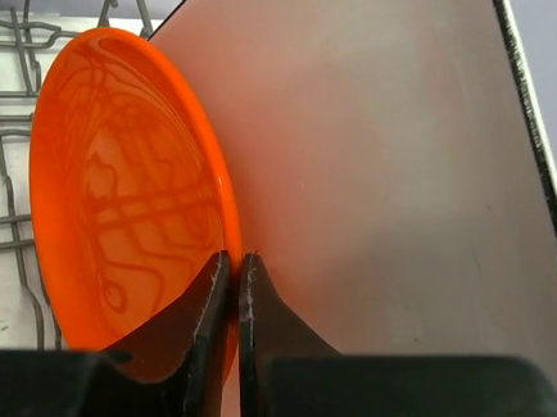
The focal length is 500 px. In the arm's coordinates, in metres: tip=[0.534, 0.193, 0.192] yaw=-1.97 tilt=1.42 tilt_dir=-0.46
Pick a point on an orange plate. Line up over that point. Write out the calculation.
Orange plate: pixel (132, 196)
Going straight down, the gripper lands at: (125, 373)
Error right in the picture ≈ -0.027 m
Error up in the picture ≈ 0.039 m
Picture right, in the arm's axes = (cos(yaw), sin(yaw)) = (cos(-1.97), sin(-1.97)) = (-0.389, -0.921)
Picture up, in the arm's axes = (-sin(yaw), cos(yaw)) = (0.921, -0.389)
Move = error right × picture right + error up × picture up = -0.027 × (-0.389, -0.921) + 0.039 × (0.921, -0.389) = (0.046, 0.010) m
Target = tip + move = (0.534, 0.193) + (0.046, 0.010) = (0.580, 0.203) m
Distance to move = √(0.046² + 0.010²) = 0.047 m
Lined up before the move (within 0.02 m)? 0.047 ≥ 0.02, so no
